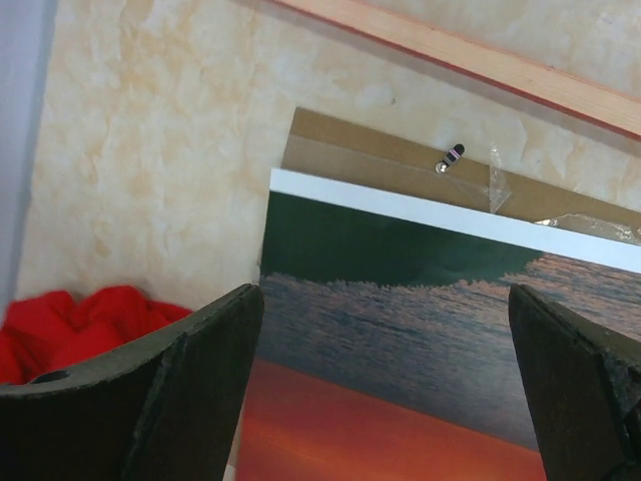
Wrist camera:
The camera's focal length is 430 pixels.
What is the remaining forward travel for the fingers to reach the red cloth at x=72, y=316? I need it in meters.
About 0.098 meters.
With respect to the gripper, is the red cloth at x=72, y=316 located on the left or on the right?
Left.
